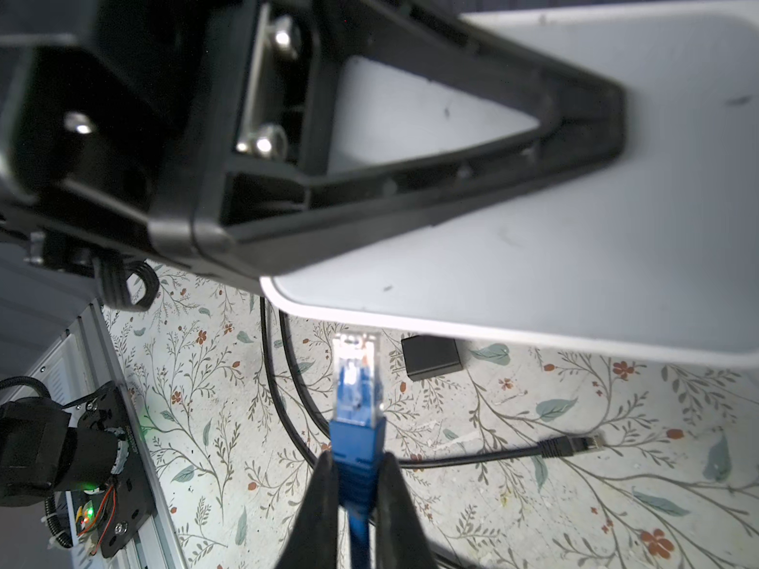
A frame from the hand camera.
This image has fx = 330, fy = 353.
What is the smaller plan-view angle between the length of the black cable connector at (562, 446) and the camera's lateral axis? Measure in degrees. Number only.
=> 5
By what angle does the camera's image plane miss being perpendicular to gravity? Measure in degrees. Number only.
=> 33
